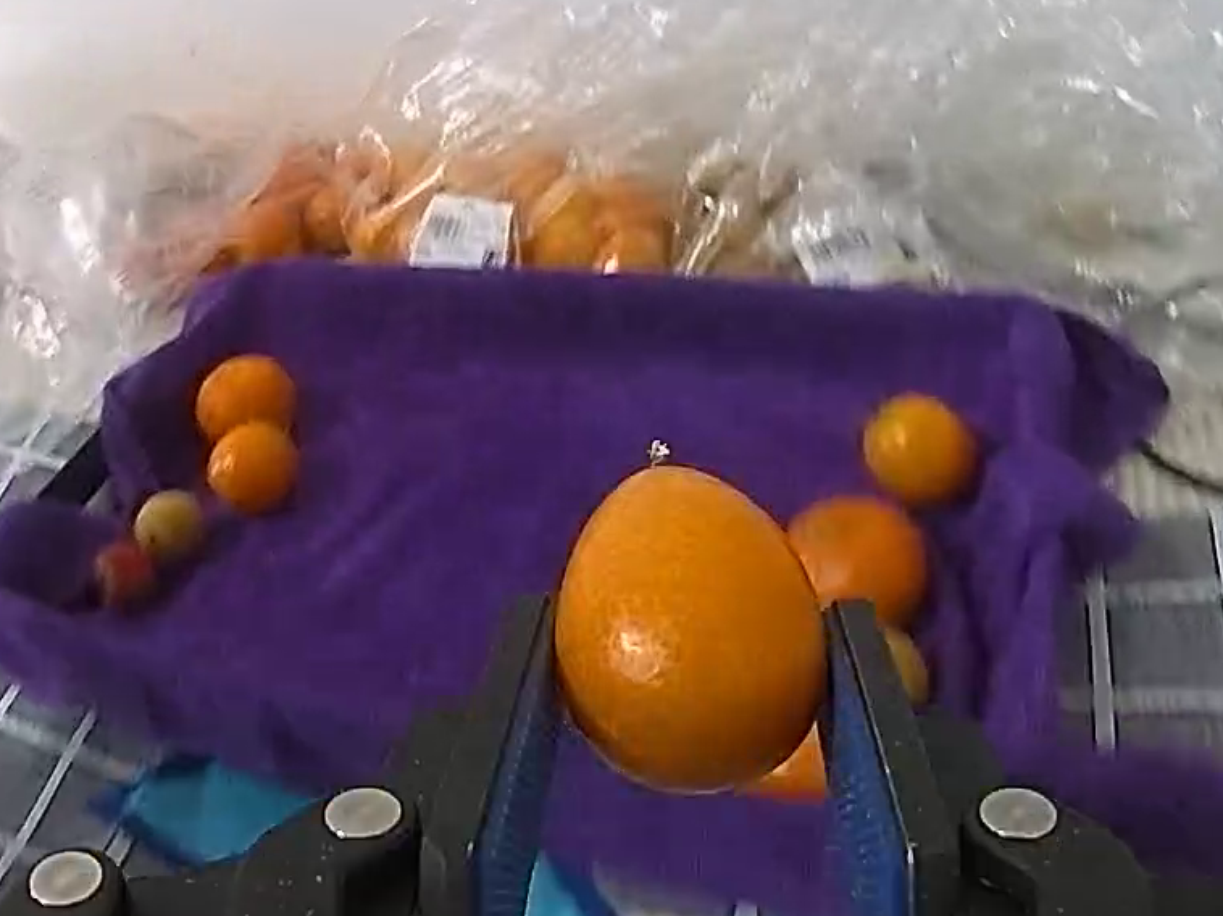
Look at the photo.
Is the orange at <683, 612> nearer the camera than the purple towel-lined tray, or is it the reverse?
the orange

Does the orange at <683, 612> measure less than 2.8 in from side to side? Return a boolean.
true

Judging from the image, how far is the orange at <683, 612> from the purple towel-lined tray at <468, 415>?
10.8 in

